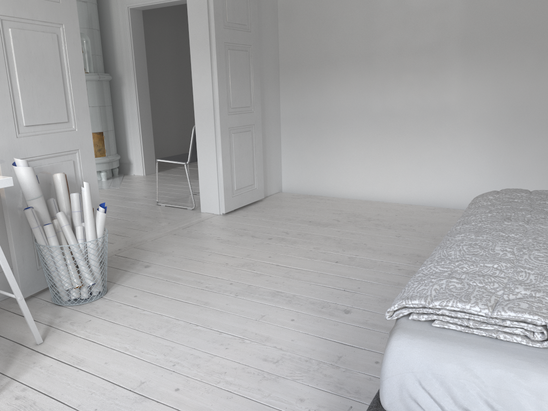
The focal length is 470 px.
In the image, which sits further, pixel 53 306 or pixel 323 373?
pixel 53 306

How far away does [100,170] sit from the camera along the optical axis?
6.05 metres

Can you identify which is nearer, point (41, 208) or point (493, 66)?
point (41, 208)

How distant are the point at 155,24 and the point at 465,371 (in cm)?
750

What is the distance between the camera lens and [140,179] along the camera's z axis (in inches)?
245

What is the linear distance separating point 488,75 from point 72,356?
3.70m

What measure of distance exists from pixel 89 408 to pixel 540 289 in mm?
1516

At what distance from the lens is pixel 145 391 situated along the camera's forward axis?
70.5 inches

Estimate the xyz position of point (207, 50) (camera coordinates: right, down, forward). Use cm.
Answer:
(-56, -129, 398)

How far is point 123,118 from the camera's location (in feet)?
21.0

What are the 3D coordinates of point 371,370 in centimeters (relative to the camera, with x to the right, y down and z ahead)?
(38, 66, 188)

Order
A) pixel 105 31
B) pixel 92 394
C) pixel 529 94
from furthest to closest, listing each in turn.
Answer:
pixel 105 31 > pixel 529 94 > pixel 92 394

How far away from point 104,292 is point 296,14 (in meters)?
3.34

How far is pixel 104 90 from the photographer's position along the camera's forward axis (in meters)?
5.99

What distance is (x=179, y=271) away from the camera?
2974 millimetres

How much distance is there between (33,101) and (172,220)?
179 cm

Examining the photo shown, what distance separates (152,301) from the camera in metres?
2.57

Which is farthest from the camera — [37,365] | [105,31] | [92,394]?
[105,31]

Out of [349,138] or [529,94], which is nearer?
[529,94]

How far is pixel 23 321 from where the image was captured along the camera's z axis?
2.38 m

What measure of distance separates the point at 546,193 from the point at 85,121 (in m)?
2.56

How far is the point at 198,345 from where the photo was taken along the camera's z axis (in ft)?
6.90

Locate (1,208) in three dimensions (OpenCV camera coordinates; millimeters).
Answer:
(-1485, 25, 2590)
